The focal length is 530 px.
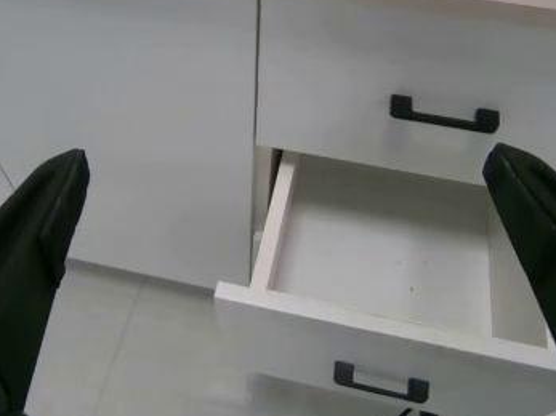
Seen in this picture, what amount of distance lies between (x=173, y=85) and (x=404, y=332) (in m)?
0.34

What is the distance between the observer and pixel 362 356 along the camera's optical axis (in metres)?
0.54

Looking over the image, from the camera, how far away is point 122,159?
671 mm

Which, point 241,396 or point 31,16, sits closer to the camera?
point 31,16

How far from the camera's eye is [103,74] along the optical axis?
21.82 inches

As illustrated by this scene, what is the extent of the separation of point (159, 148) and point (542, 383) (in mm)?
479

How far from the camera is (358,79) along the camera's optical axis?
19.64 inches

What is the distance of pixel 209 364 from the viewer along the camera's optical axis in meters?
0.96

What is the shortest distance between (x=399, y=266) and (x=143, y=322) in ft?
1.71

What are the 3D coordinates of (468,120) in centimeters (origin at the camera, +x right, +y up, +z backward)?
(18.3, 8.5, -51.5)

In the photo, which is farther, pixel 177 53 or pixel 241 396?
pixel 241 396

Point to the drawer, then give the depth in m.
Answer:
(385, 248), 0.731 m

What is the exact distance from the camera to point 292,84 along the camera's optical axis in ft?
1.70

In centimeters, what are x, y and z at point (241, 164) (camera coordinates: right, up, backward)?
(-4.6, 5.3, -63.5)

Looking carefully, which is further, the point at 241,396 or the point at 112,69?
the point at 241,396

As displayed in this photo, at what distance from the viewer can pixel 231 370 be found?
3.142ft

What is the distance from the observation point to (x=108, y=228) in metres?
0.83

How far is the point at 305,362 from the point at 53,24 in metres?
0.44
